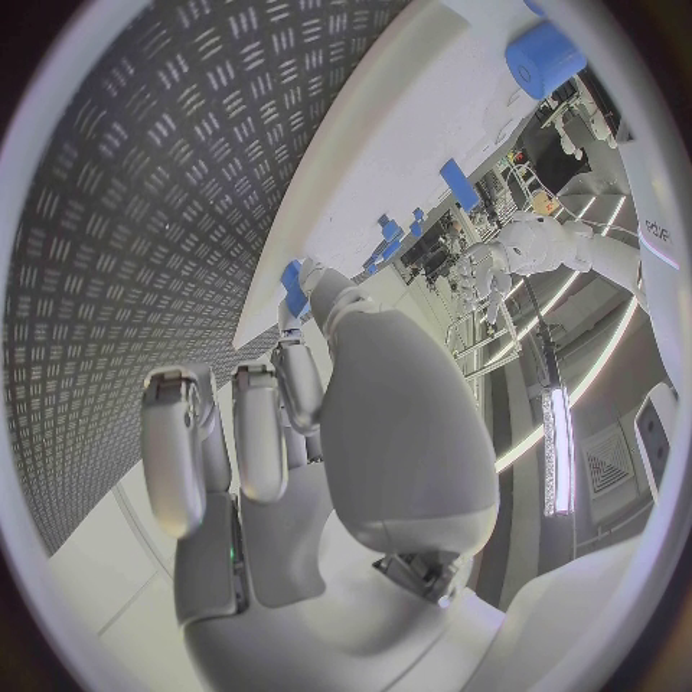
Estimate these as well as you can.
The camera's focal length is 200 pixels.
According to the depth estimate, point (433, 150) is 3.5 inches from the camera.
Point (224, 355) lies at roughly 7.0 inches from the camera.
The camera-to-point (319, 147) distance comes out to 2.4 inches.
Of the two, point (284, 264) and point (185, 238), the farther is point (284, 264).
